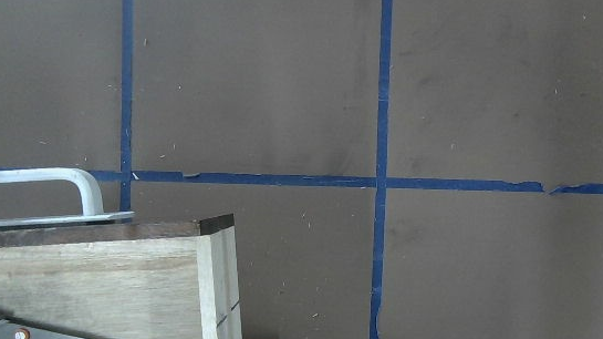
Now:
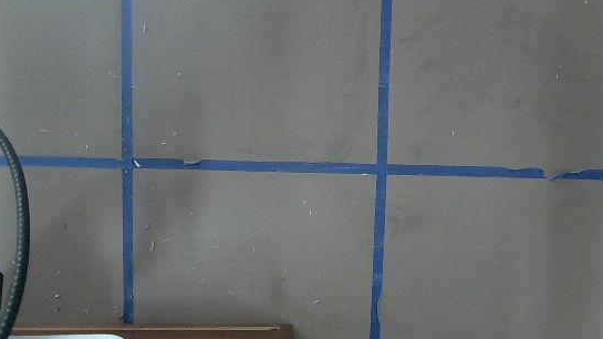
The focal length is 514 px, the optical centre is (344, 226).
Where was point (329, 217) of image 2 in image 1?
[328, 230]
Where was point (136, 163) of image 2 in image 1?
[135, 175]
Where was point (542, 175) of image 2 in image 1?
[541, 189]
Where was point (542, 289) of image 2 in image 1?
[542, 303]
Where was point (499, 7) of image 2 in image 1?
[498, 22]
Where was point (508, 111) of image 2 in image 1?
[507, 125]
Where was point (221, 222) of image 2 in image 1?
hidden
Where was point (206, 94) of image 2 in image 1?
[206, 107]
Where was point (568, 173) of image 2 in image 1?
[567, 187]
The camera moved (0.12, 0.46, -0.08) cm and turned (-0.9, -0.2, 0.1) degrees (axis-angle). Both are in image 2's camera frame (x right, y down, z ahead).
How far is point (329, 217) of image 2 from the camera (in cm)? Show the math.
Match in image 1: (328, 230)
Lens distortion: small
Corrected for the turn = (328, 230) rotated by (0.9, 0.2, -0.1) degrees = (330, 222)
Shift in y = 222 - 217 = 5 px, too small to triangulate
Estimated depth ≈ 49.4 cm
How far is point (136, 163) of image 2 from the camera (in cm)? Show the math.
Match in image 1: (135, 175)
Lens distortion: small
Corrected for the turn = (135, 175) rotated by (0.9, 0.2, -0.1) degrees = (137, 167)
Shift in y = 167 - 163 = 4 px, too small to triangulate
Estimated depth ≈ 49.3 cm
